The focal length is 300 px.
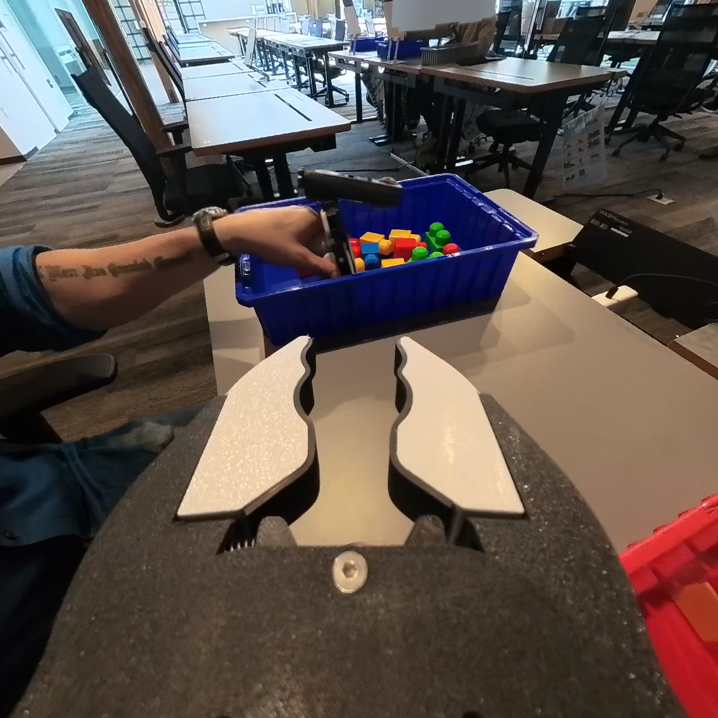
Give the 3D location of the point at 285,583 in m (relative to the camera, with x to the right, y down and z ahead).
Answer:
(-0.012, 0.036, 0.048)

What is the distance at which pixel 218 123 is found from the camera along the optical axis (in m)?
1.62

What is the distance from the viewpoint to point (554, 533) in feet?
0.19

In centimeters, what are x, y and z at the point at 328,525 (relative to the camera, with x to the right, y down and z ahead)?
(-3.0, 16.0, 29.0)

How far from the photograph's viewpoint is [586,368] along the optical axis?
15.50 inches

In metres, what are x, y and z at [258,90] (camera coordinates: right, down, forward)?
(-0.749, -2.004, 2.247)

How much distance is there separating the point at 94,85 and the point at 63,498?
2070 millimetres

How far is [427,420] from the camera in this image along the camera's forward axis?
0.276ft

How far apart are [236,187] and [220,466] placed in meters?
2.21

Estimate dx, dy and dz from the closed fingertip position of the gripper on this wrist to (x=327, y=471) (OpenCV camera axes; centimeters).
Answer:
(-3.2, 13.0, 18.0)

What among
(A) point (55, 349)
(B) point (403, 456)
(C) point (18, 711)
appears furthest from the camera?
(A) point (55, 349)

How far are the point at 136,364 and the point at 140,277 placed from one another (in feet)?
4.84

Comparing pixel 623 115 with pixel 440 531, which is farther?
pixel 623 115

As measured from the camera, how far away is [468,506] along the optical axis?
6.3 cm

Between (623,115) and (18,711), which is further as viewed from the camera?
(623,115)

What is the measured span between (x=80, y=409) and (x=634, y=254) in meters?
1.98

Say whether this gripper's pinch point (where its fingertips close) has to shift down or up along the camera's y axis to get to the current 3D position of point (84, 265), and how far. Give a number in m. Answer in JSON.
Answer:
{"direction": "up", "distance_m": 0.100}

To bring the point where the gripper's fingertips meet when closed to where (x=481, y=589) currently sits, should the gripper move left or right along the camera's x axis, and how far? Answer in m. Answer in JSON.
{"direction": "right", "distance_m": 0.021}

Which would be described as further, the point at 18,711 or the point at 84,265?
the point at 84,265

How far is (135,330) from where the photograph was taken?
1717 millimetres

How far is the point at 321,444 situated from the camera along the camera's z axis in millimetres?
345

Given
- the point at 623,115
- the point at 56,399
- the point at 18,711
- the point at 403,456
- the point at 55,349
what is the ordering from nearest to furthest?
1. the point at 18,711
2. the point at 403,456
3. the point at 55,349
4. the point at 56,399
5. the point at 623,115

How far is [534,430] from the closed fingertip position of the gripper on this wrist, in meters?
0.30

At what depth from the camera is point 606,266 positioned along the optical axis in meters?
0.55

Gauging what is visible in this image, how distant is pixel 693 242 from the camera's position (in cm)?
195.6

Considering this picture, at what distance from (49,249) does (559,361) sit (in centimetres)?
65.6

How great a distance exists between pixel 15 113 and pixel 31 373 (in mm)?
6370
